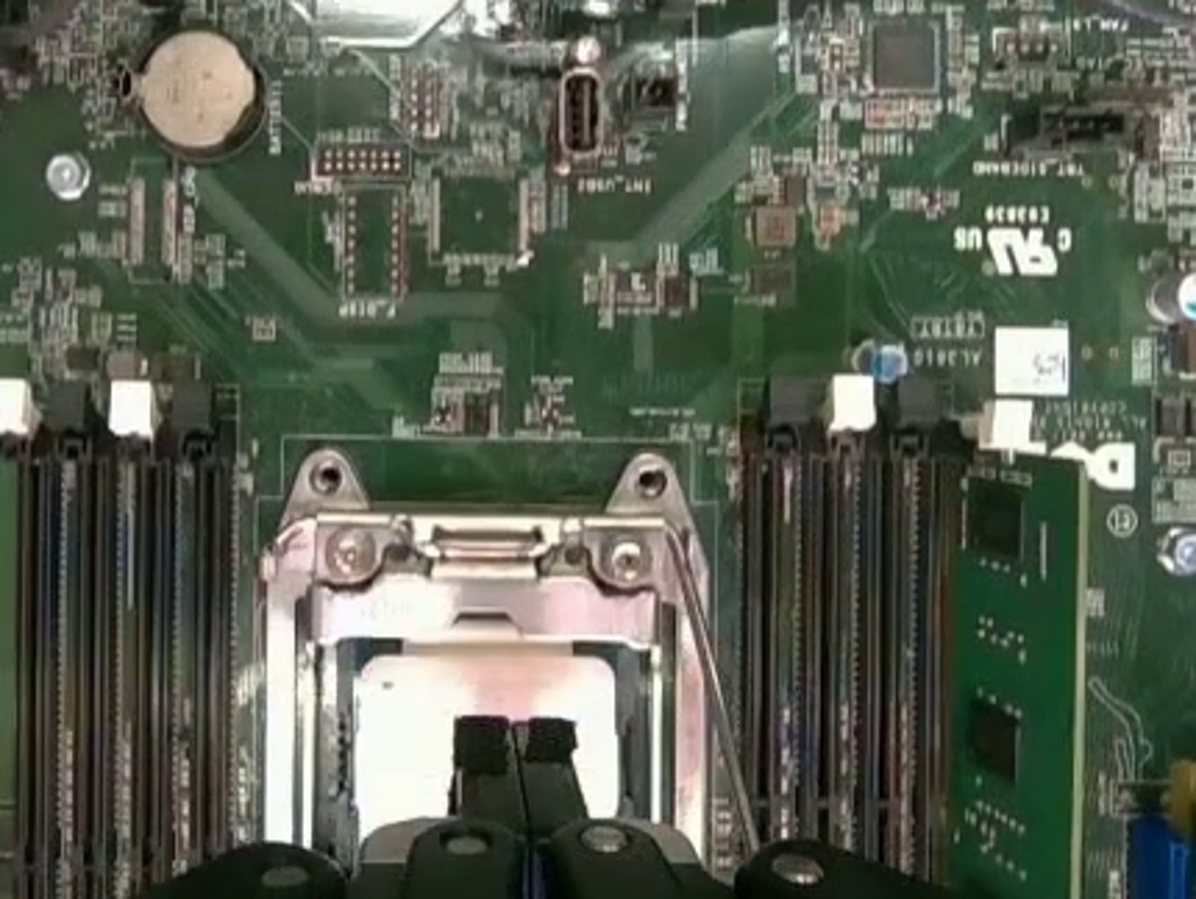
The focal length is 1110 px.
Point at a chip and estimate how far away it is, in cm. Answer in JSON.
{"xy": [902, 45], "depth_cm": 19.2}
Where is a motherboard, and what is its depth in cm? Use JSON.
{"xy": [471, 299], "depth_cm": 19.2}
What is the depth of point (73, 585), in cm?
19.0
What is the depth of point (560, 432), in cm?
19.1
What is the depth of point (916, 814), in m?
0.19
